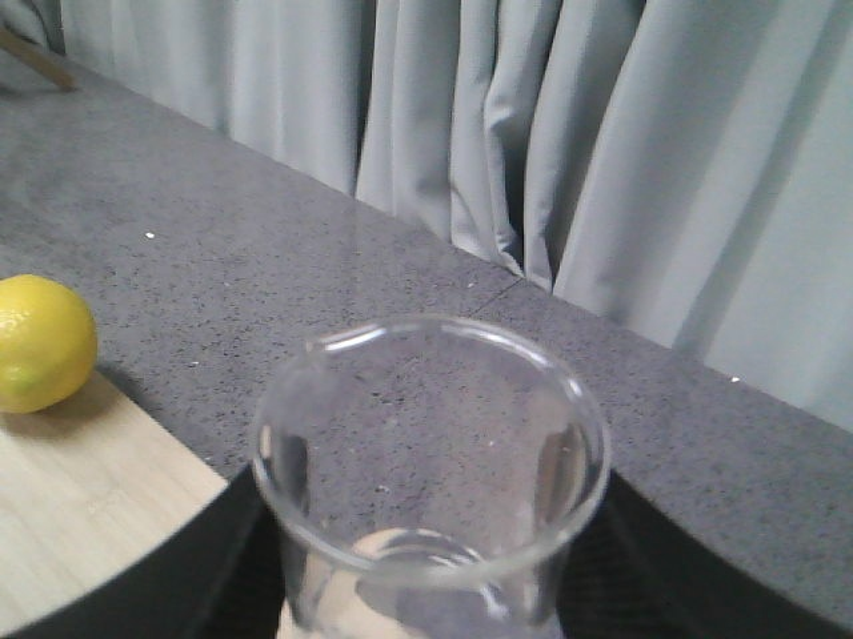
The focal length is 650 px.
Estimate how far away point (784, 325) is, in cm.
47.4
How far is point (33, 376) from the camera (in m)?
0.306
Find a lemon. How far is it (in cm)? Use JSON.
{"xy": [48, 340], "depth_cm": 31.0}
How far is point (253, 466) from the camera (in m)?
0.097
